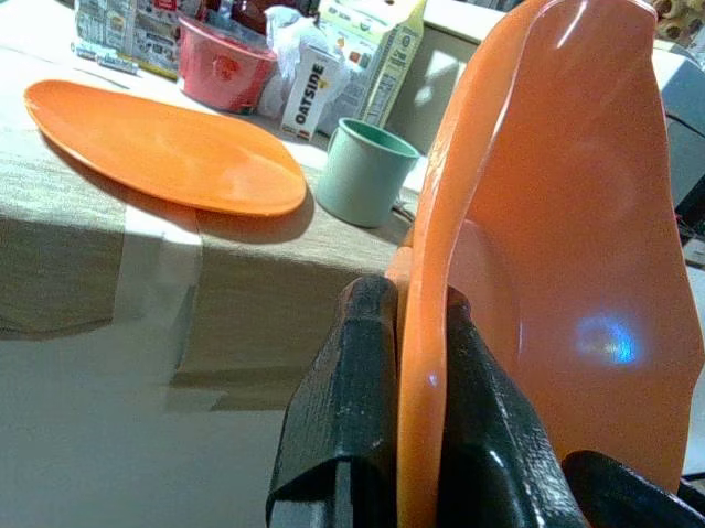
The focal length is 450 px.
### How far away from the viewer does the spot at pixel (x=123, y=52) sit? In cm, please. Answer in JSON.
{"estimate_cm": 60.9}

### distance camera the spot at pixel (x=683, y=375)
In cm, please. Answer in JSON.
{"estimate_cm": 19.4}

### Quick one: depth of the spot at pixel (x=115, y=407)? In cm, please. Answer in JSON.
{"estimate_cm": 39.7}

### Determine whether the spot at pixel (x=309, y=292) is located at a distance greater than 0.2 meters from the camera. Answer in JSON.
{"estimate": true}

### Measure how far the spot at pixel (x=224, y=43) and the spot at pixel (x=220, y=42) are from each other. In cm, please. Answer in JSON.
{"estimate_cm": 0.5}

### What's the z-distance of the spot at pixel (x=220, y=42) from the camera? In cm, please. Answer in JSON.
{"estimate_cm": 54.2}

